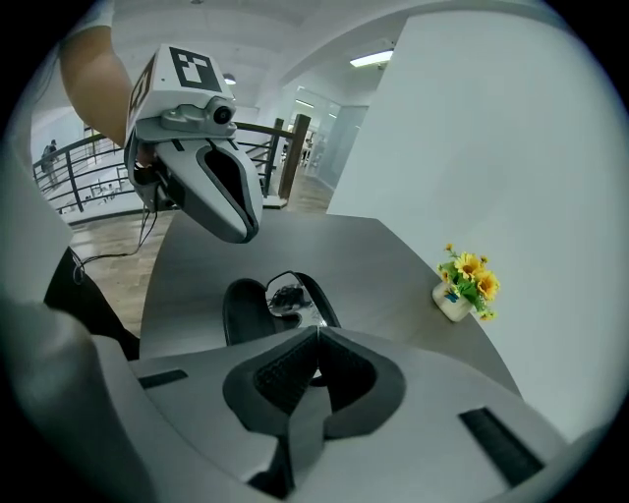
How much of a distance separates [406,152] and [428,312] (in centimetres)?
63.5

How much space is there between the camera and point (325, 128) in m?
3.317

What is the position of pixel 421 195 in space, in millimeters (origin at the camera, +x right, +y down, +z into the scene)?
(415, -231, 506)

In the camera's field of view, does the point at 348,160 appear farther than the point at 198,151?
Yes

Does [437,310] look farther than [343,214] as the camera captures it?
No

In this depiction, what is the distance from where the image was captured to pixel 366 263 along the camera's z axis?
1.250 feet

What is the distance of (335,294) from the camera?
0.905ft

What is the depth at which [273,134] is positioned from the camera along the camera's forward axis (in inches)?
53.96

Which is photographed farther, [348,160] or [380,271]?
[348,160]

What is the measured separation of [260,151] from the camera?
235.4 centimetres

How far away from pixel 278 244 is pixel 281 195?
1.897 meters

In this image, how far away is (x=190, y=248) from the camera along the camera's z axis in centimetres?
23.7

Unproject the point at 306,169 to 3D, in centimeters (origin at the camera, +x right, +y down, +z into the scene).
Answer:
(-33.1, -236.4, 390.8)

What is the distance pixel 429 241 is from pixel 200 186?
66.3 centimetres

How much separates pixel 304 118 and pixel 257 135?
121.2cm

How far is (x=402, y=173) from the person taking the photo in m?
0.558

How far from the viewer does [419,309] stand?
1.014ft
